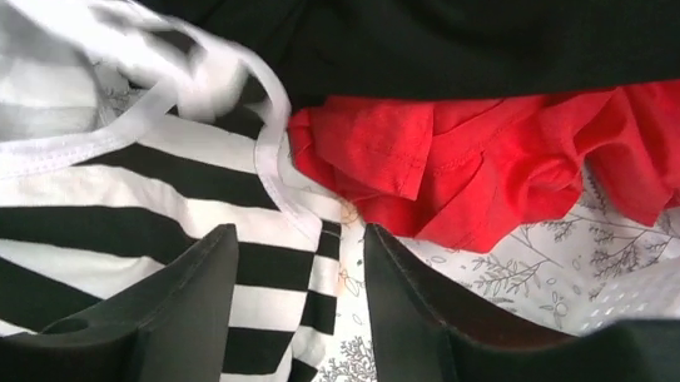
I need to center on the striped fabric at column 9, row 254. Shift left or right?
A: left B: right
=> A
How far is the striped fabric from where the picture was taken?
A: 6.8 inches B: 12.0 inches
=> A
